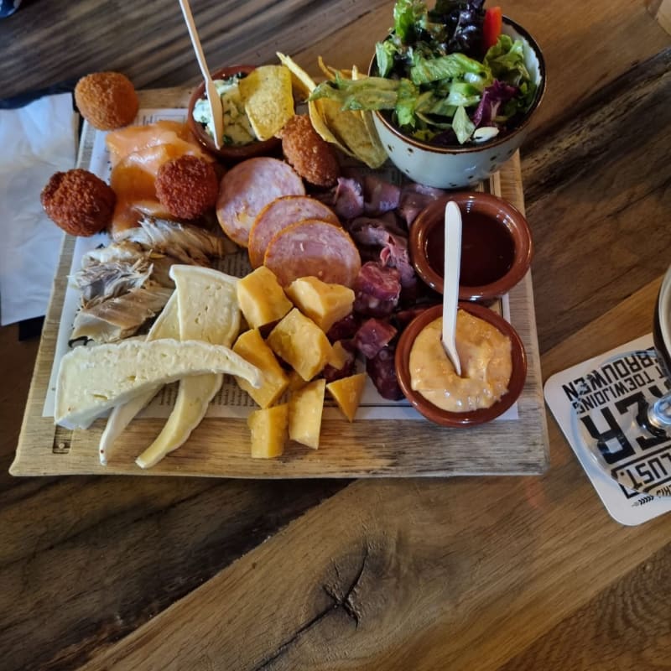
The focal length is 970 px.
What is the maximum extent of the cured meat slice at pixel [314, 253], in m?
It's about 0.060 m long.
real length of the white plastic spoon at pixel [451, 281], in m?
Probably 0.102 m.
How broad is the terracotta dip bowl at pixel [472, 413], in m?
My estimate is 0.079 m.
